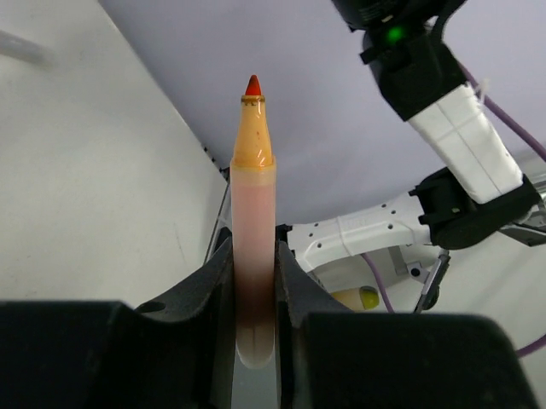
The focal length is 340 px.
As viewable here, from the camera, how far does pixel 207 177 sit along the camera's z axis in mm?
663

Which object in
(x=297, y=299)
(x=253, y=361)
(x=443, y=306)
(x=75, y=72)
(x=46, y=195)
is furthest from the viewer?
(x=443, y=306)

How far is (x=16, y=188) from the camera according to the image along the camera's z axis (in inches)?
12.56

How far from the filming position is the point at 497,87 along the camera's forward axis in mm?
647

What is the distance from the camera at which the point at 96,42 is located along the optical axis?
0.493m

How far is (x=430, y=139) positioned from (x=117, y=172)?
0.381 m

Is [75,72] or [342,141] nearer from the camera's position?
[75,72]

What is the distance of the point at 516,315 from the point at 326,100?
1.147 m

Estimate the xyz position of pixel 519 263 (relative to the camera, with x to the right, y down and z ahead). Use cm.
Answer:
(79.1, 18.2, 105.2)

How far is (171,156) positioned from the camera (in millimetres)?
572

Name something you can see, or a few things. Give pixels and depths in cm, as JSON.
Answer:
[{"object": "peach pen", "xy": [253, 247], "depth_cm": 11.0}]

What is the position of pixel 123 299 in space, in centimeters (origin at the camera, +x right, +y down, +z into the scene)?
(-17.4, 10.9, 38.8)

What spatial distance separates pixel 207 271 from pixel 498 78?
0.752 meters

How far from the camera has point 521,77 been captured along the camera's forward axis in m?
0.634

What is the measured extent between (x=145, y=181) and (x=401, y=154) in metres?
0.539

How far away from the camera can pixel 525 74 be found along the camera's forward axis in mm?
630

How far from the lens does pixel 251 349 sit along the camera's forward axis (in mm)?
123

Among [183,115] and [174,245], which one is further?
[183,115]
